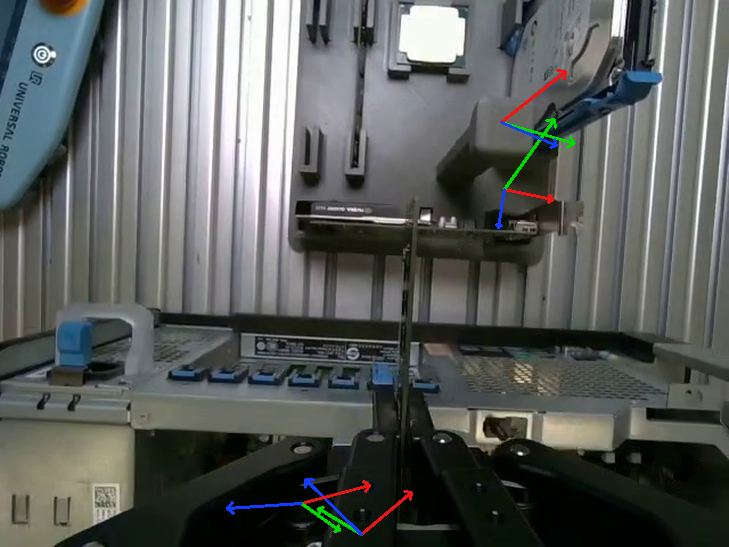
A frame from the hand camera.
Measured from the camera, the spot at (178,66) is 366mm away.
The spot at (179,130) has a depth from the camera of 368mm.
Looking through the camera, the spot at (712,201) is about 368mm away.
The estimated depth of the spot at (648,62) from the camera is 211mm.
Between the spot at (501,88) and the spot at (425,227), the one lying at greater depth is the spot at (501,88).
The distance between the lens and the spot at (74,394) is 208mm.
